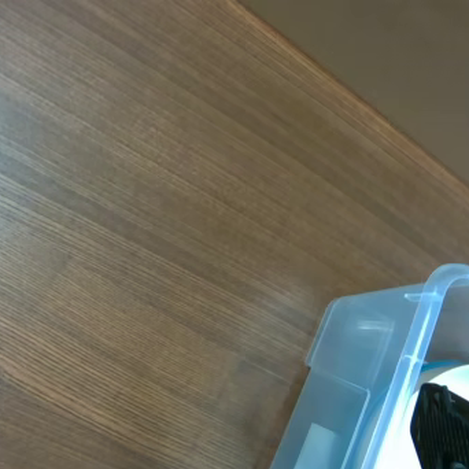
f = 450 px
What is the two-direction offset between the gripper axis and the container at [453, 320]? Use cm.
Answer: Go 20.4 cm right and 13.9 cm down.
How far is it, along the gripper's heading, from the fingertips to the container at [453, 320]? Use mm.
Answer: Looks like 228 mm.
